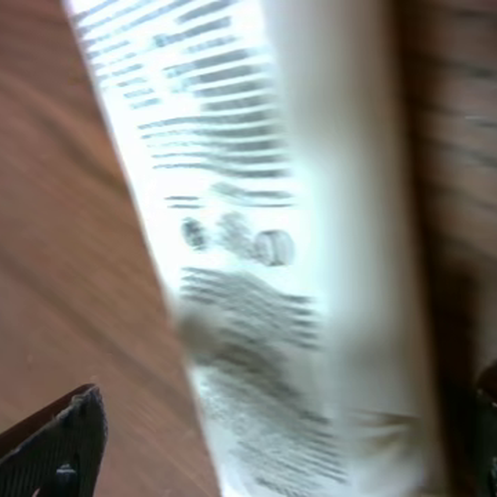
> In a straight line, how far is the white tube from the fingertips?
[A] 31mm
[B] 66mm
B
